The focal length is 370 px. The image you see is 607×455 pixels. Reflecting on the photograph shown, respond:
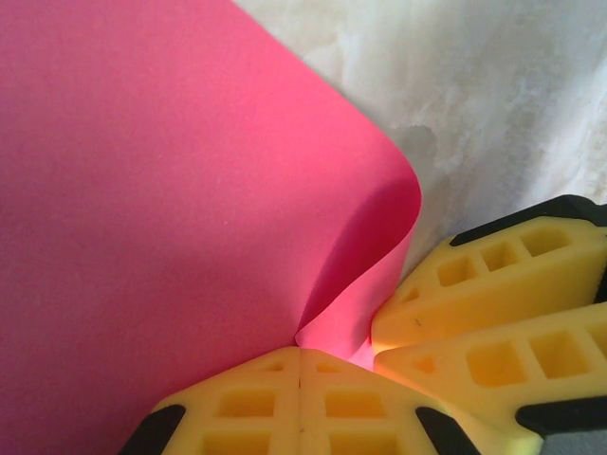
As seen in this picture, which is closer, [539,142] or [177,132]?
[177,132]

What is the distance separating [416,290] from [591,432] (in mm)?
49

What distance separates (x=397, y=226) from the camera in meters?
0.100

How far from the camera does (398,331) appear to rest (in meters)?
0.097

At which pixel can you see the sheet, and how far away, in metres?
(171, 190), 0.059 metres

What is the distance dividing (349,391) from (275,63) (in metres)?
0.061

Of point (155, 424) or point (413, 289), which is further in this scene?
point (413, 289)

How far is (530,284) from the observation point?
3.19 inches

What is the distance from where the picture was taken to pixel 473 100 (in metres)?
0.108

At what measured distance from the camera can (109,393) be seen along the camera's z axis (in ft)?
0.207

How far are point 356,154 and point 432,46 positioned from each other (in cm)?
3.4

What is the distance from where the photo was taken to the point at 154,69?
0.171ft

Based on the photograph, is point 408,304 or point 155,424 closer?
point 155,424

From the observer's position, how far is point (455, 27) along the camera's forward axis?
92 millimetres

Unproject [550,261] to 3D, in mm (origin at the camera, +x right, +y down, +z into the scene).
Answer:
(54, 7, 79)

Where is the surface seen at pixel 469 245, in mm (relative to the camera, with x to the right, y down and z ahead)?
(46, 4, 100)

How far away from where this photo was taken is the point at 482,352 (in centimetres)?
7.2

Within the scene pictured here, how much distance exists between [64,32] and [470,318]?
0.093 m
